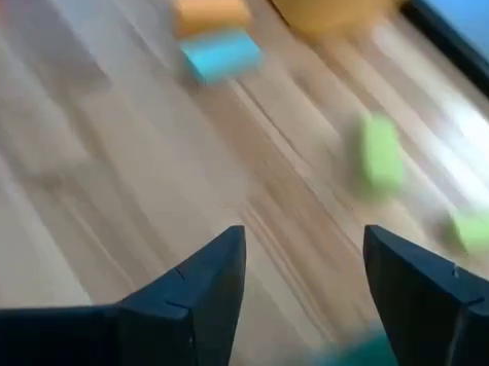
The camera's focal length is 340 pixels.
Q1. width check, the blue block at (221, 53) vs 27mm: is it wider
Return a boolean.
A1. true

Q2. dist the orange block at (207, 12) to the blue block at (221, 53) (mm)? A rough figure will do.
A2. 35

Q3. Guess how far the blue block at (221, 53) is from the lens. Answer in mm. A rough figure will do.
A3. 279

